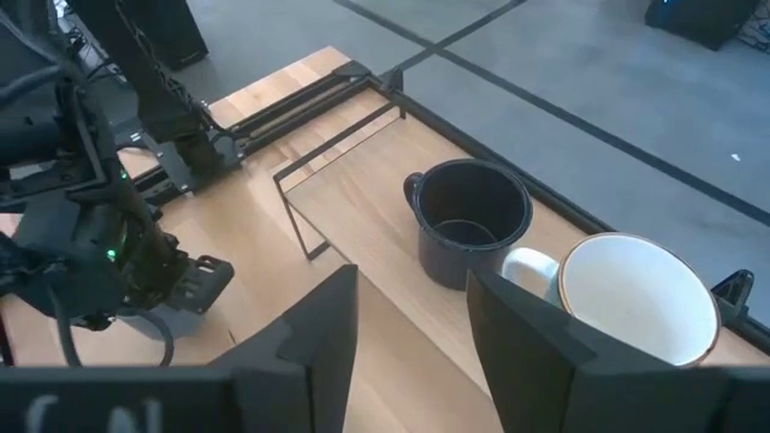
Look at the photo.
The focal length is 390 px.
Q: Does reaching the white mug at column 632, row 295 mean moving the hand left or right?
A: right
